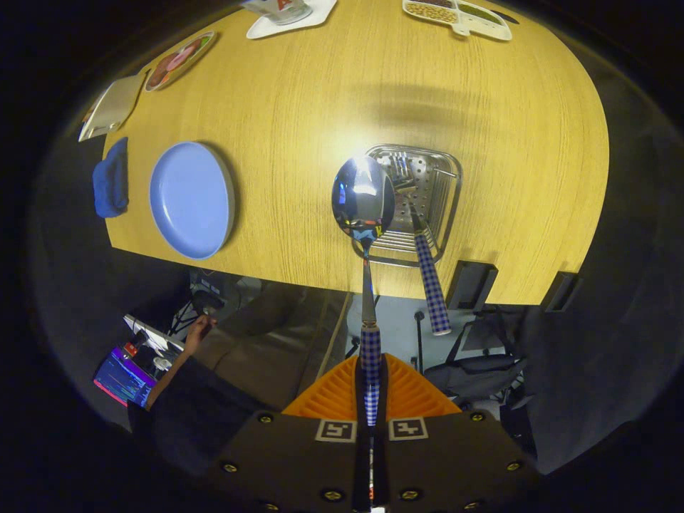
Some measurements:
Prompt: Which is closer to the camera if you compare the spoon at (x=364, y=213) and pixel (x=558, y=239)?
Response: Pretty sure it's the spoon at (x=364, y=213).

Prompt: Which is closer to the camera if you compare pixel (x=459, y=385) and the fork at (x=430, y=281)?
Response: Pretty sure it's the fork at (x=430, y=281).

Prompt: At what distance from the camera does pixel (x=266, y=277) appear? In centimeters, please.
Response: Maybe 35.8 cm.

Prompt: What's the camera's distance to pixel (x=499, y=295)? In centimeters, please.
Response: Approximately 27.9 cm.

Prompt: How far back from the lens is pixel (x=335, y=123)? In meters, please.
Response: About 0.230 m.

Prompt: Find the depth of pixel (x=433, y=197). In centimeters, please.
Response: The camera is 24.4 cm from pixel (x=433, y=197).

